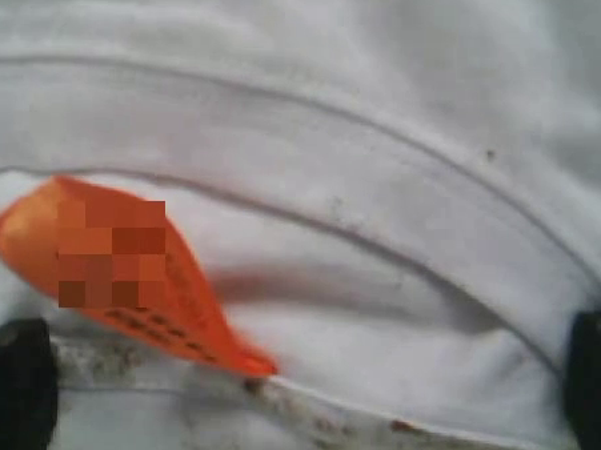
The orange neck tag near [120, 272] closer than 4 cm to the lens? No
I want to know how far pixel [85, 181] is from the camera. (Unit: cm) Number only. 10.7
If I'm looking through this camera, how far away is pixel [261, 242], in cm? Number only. 10.9
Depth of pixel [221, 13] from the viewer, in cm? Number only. 10.2
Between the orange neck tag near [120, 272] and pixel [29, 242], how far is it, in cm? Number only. 1.4
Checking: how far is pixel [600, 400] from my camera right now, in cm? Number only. 11.0
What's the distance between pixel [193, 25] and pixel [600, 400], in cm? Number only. 8.9
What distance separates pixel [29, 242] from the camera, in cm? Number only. 10.0
